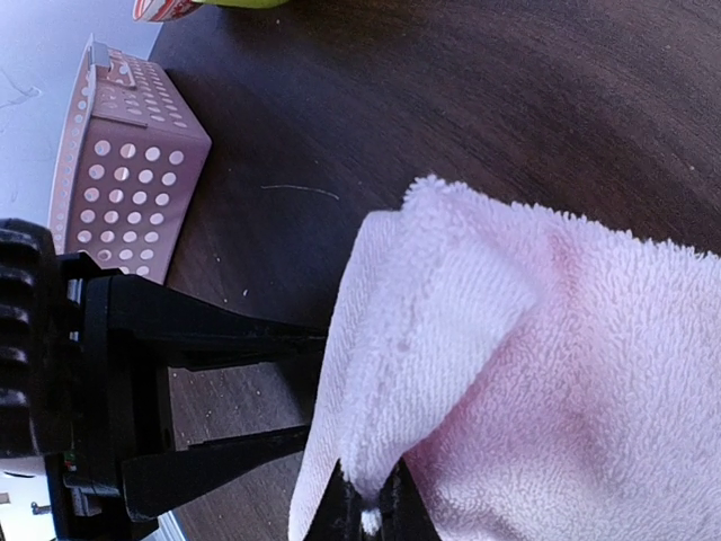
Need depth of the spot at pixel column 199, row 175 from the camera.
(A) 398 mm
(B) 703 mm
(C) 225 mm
C

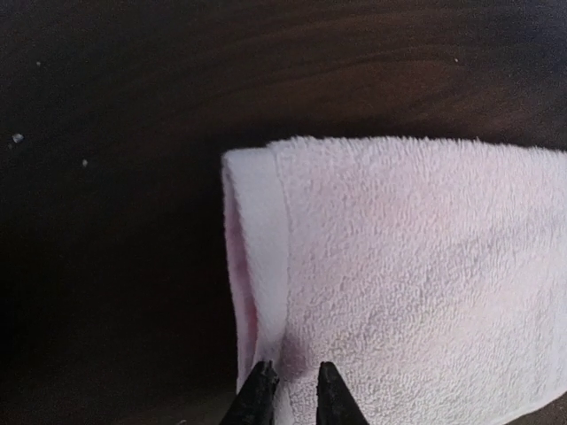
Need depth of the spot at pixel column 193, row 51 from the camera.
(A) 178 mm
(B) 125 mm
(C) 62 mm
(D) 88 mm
B

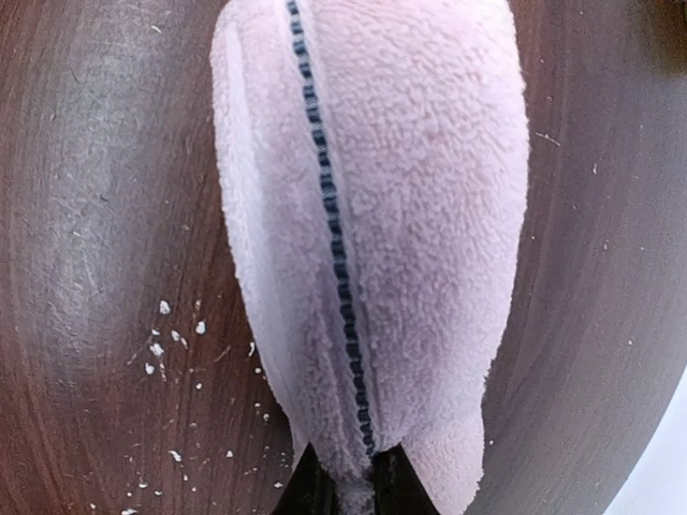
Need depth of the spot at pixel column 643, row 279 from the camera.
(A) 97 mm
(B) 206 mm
B

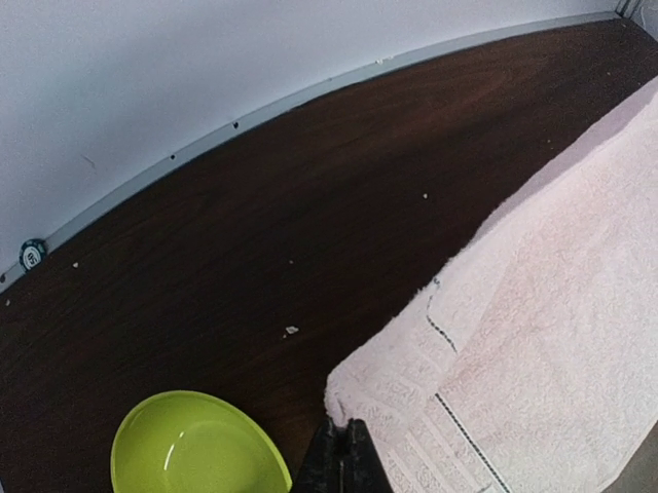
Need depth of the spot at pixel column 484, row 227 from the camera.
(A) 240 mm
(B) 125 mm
A

